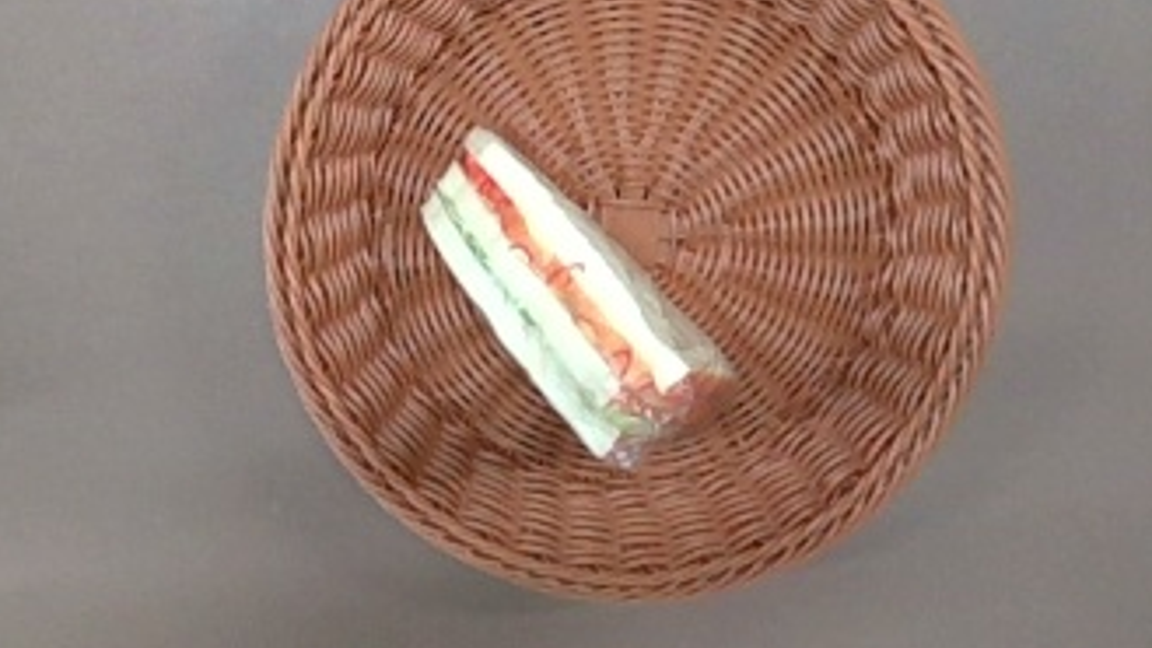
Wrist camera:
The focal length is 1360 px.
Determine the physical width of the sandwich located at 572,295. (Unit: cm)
5.6
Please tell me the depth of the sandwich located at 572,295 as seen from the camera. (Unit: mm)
493
